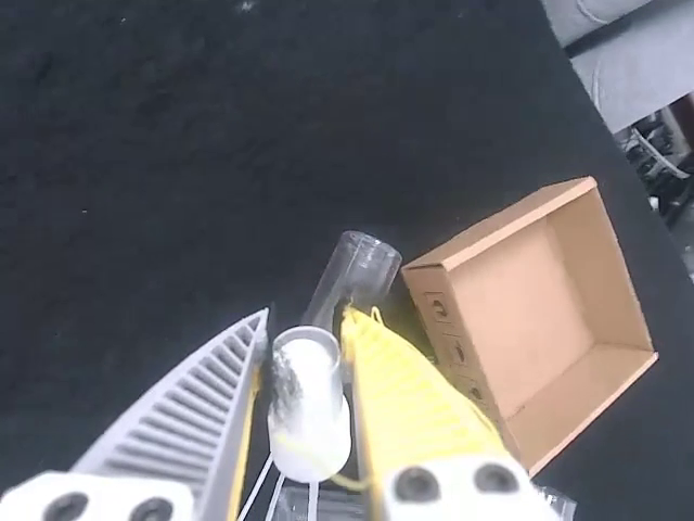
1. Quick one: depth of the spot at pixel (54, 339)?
26.0 cm
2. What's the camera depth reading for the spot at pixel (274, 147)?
31.6 cm
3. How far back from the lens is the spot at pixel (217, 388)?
9.9 cm
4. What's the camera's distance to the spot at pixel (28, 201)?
26.0 cm
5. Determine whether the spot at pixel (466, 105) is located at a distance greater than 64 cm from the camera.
no
